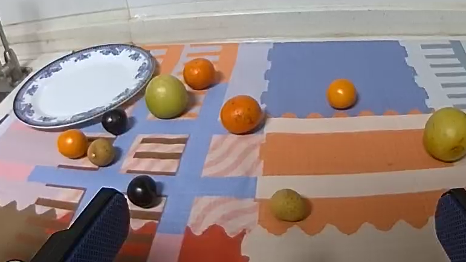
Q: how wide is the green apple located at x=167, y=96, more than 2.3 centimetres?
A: Yep
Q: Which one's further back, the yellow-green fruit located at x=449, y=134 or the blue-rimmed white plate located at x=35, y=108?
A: I'd go with the blue-rimmed white plate.
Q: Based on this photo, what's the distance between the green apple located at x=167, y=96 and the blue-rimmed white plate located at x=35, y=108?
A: My estimate is 21.2 centimetres.
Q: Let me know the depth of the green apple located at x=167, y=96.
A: Roughly 38.8 centimetres.
